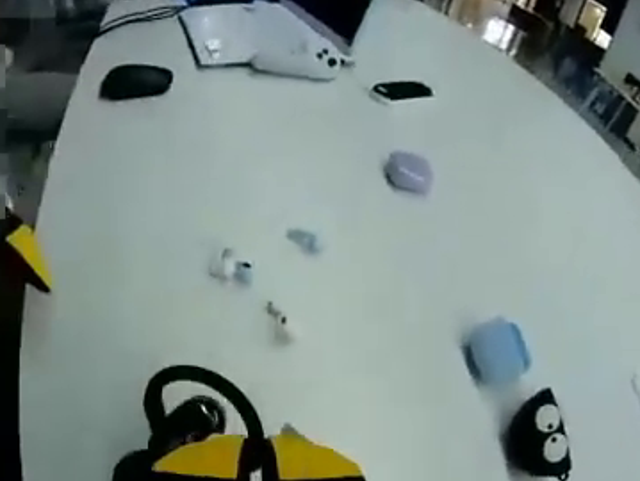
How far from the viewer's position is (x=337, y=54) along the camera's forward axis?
1.737 ft

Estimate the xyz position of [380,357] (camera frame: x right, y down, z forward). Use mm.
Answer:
(46, 85, 266)

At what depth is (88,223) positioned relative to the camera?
28.4 cm

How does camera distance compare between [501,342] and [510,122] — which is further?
[510,122]

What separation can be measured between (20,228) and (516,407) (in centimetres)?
39.9

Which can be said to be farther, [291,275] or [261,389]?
[291,275]

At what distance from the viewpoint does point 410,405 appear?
24.6cm

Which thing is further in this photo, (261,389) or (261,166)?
(261,166)

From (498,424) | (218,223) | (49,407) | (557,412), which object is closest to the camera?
(49,407)

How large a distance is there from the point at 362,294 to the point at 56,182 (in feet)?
1.029

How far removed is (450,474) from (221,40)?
2.144ft

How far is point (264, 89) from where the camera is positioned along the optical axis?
0.486 m

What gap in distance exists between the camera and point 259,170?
37.1cm

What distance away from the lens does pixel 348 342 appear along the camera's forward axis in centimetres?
26.8

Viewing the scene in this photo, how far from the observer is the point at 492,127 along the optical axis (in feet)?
1.904

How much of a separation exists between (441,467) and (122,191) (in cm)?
35.4

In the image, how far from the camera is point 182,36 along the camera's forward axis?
0.591 meters

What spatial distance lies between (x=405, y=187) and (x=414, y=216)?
0.116ft

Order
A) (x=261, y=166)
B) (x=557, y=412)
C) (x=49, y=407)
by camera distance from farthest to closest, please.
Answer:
(x=261, y=166) → (x=557, y=412) → (x=49, y=407)

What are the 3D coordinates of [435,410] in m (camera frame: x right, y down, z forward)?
(0.088, 0.122, 0.247)

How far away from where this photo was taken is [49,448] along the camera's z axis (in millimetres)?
165

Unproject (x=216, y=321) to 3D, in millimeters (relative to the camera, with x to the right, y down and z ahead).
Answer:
(-73, 58, 256)

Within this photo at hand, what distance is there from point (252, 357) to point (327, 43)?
18.72 inches
